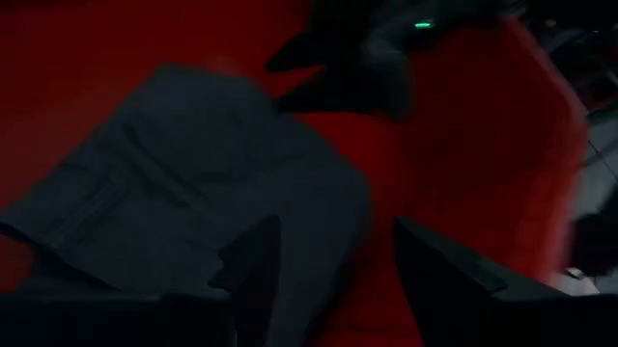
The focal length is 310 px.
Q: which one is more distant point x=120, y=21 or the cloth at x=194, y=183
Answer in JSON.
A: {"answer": "point x=120, y=21"}
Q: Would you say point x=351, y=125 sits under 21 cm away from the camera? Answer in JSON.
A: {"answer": false}
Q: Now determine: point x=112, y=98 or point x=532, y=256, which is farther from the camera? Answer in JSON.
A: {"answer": "point x=112, y=98"}
